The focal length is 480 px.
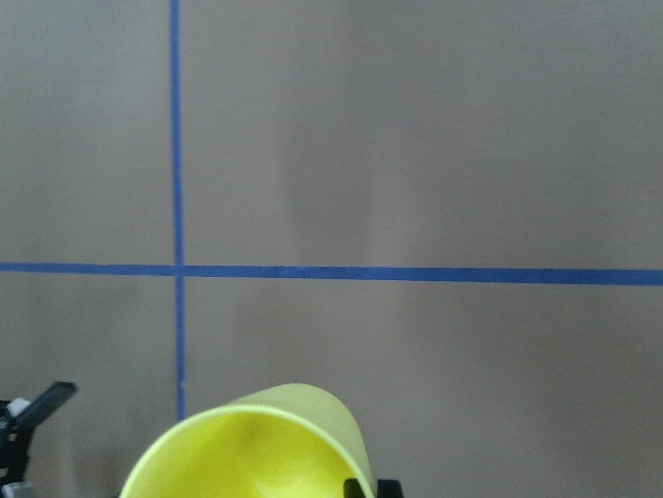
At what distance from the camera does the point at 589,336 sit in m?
0.305

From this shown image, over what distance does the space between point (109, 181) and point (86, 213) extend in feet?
0.133

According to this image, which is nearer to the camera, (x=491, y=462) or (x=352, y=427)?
(x=352, y=427)

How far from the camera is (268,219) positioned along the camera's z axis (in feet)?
1.259

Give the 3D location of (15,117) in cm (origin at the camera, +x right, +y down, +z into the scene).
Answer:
(-32.2, -13.2, 48.4)

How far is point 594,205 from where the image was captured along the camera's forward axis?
303mm

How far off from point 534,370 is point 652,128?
16.9cm

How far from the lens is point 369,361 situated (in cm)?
35.7

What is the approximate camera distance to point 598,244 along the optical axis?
302mm

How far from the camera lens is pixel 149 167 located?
42.5cm

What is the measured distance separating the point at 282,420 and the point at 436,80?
9.83 inches

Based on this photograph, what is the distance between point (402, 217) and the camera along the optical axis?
346 mm

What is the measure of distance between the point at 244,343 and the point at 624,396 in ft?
0.893

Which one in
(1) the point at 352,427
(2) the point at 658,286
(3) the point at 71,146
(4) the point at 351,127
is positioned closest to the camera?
(1) the point at 352,427

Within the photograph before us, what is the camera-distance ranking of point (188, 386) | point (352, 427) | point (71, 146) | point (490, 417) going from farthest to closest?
point (71, 146) → point (188, 386) → point (490, 417) → point (352, 427)

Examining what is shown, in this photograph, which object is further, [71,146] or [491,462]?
[71,146]

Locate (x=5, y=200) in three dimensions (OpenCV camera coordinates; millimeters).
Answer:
(-336, -48, 491)

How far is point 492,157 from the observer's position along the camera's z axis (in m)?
0.324

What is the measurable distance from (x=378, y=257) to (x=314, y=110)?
0.407 ft

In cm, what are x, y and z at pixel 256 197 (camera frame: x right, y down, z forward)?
(-6.1, -4.0, 38.8)

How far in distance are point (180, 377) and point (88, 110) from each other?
0.263 metres

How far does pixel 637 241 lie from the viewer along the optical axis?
0.295 m

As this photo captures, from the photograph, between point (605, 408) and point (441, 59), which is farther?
point (441, 59)
